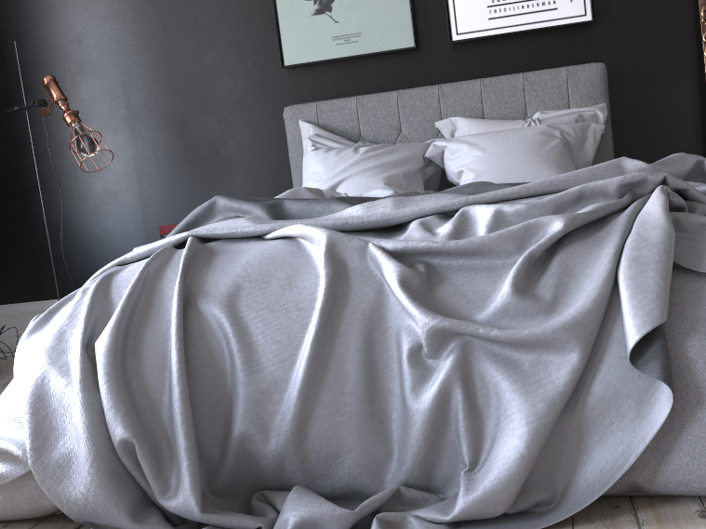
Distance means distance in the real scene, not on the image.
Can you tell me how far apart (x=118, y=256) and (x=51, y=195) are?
56 centimetres

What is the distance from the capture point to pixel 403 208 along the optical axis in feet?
8.13

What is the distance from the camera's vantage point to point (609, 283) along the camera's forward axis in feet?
6.14

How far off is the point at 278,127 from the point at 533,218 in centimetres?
297

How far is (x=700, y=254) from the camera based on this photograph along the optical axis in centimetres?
192

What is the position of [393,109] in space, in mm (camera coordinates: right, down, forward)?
(227, -857, 4560)

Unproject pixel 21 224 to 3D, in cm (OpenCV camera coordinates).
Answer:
(-207, -25, 528)

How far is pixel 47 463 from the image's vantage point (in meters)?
2.00

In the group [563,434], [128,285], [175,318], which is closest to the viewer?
[563,434]

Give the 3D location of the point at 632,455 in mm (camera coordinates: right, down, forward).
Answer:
(608, 414, 1756)

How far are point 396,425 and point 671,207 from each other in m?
0.91

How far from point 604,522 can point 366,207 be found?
3.85ft

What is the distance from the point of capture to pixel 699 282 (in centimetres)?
188

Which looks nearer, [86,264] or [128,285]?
[128,285]

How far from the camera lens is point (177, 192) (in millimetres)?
5052

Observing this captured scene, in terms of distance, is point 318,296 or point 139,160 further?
point 139,160

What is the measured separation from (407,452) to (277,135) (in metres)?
3.25

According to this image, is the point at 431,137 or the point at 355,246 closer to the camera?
the point at 355,246

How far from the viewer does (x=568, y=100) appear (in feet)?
14.3

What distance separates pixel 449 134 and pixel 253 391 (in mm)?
2743

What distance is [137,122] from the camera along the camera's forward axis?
16.6 feet

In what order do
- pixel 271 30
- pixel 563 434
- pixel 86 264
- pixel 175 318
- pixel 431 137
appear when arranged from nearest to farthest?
pixel 563 434, pixel 175 318, pixel 431 137, pixel 271 30, pixel 86 264

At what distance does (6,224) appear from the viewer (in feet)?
17.4
